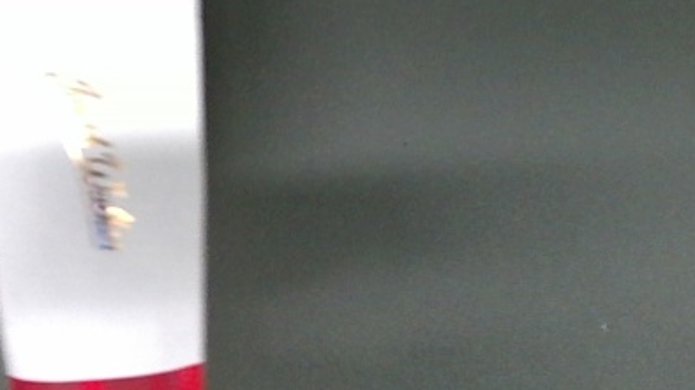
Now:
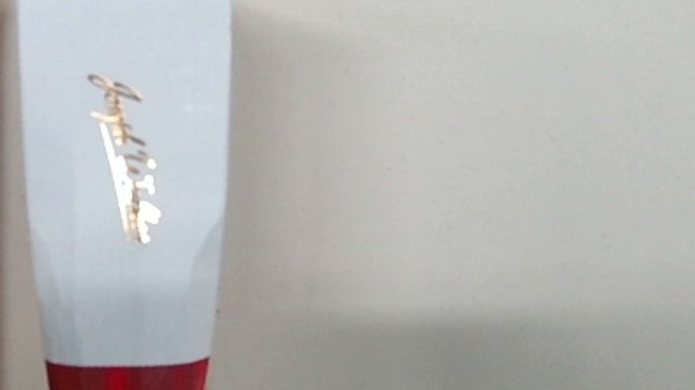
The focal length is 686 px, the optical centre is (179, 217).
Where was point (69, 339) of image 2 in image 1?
moved
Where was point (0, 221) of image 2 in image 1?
out of view
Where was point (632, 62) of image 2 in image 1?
out of view
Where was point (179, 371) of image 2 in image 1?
moved
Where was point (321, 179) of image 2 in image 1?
out of view
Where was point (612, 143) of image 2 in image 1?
out of view
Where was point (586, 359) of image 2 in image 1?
out of view
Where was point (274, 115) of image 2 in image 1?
out of view
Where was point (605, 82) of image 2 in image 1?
out of view
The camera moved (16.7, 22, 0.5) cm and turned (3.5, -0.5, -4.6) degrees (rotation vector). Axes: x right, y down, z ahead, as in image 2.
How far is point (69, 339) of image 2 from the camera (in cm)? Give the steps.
Same point in image 1: it moved, so can't triangulate
Depth by eye ≈ 12.0 cm
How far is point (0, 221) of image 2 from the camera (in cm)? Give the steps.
Same point in image 1: out of view, so can't triangulate
Depth by eye ≈ 20.7 cm
